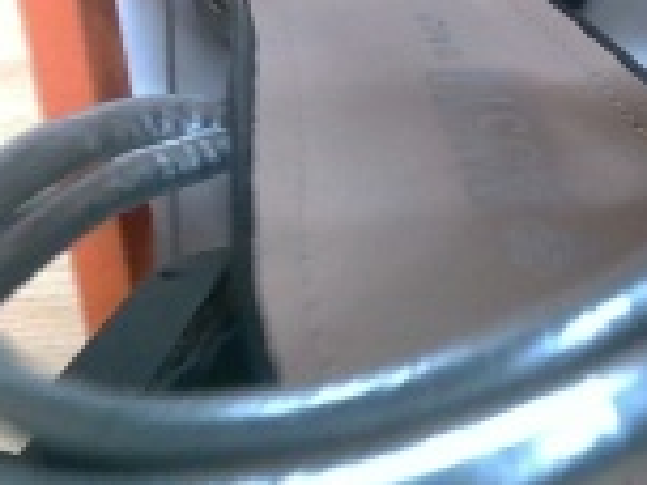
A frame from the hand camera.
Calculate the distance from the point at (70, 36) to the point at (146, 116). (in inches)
0.8

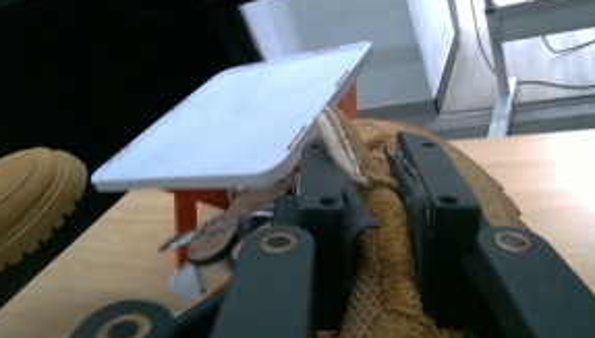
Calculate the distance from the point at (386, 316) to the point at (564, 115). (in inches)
70.7

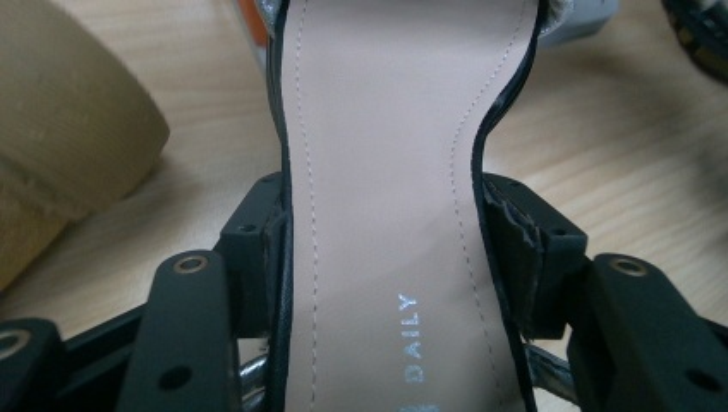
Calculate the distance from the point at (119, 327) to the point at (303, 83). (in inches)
2.8

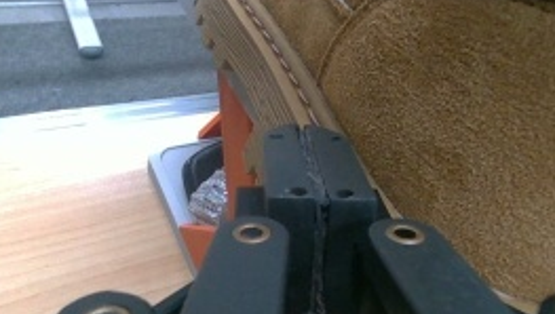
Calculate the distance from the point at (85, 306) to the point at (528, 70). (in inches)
4.3

